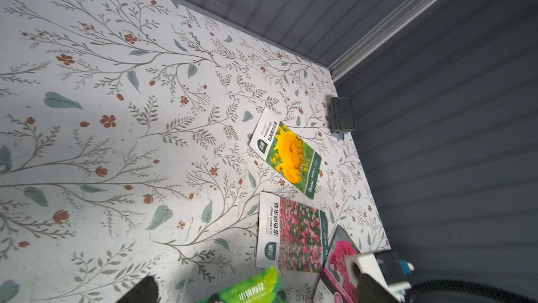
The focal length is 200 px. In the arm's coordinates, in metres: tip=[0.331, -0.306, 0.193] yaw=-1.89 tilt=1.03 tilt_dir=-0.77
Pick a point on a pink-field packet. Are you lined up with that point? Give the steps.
Pink-field packet: at (292, 234)
Where the gripper would land, going straight down: (162, 275)
Gap right in the image ≈ 0.207 m
Gap up in the image ≈ 0.057 m
Image right, in the arm's axes = (cos(yaw), sin(yaw)) = (cos(-1.89), sin(-1.89)) = (-0.314, -0.949)
Image up, in the arm's axes = (-sin(yaw), cos(yaw)) = (0.949, -0.314)
Move = gap right × image right + gap up × image up = 0.207 × (-0.314, -0.949) + 0.057 × (0.949, -0.314) = (-0.011, -0.214) m
Target = tip + move = (0.331, -0.306) + (-0.011, -0.214) = (0.320, -0.520) m
Length of the move = √((-0.011)² + (-0.214)²) = 0.214 m
Lined up (within 0.02 m)? 0.214 ≥ 0.02, so no
